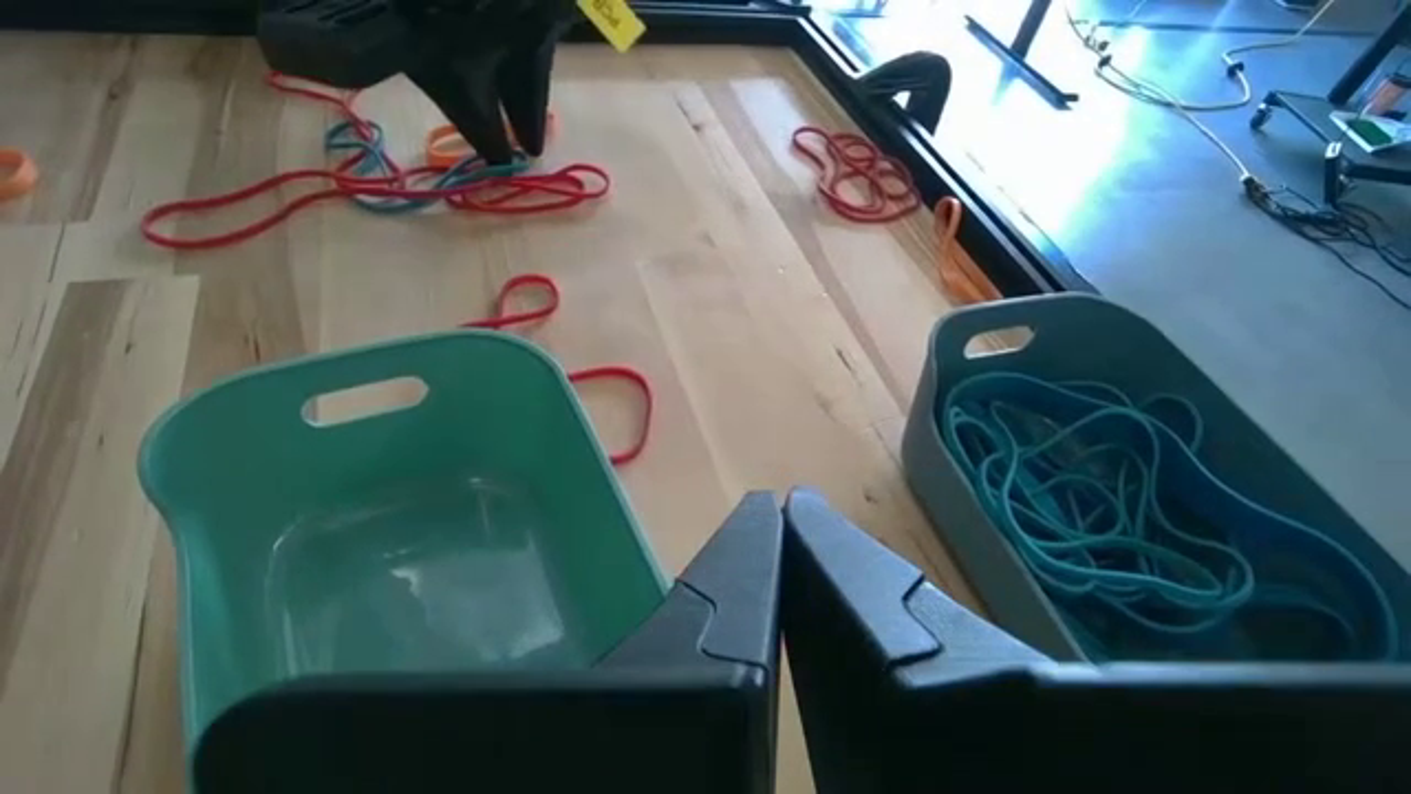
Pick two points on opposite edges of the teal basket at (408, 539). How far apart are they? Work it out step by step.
Physical size ≈ 10.7 cm
Edge pixels: (181, 571), (614, 475)
Apparent size = √((614 - 181)² + (571 - 475)²) = 444 px
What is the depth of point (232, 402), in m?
0.186
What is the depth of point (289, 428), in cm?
20.0
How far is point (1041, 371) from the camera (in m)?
0.287
